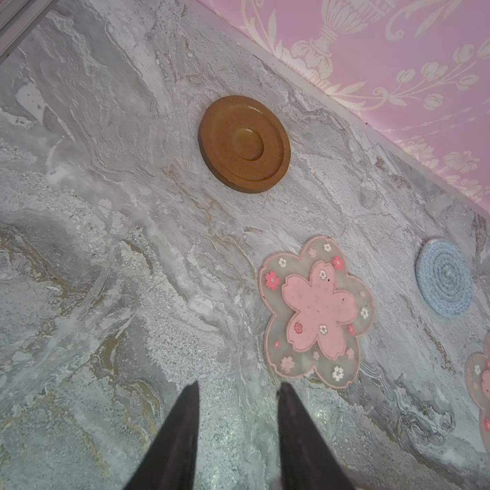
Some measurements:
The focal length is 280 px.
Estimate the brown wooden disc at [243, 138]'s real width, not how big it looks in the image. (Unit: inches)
My estimate is 4.3 in.

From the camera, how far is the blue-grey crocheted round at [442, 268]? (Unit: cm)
Estimated at 38.8 cm.

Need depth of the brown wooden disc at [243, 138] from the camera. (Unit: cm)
Maybe 31.5 cm.

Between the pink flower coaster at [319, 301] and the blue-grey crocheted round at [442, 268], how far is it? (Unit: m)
About 0.213 m, straight-line.

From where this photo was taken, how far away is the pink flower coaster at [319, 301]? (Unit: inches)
Close to 12.2 in.

